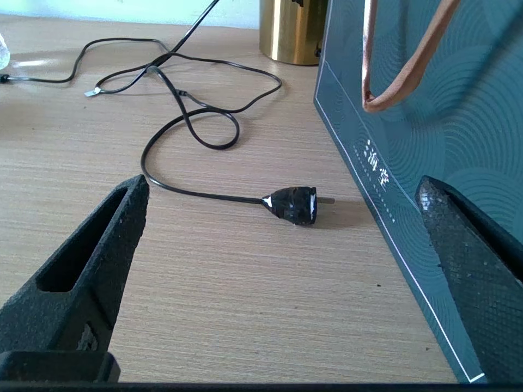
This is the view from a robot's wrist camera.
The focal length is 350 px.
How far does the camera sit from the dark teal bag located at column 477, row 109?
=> 17.3 cm
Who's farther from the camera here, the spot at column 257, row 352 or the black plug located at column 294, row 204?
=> The black plug located at column 294, row 204
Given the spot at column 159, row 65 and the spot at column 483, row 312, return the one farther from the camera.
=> The spot at column 159, row 65
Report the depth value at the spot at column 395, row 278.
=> 25.8 cm
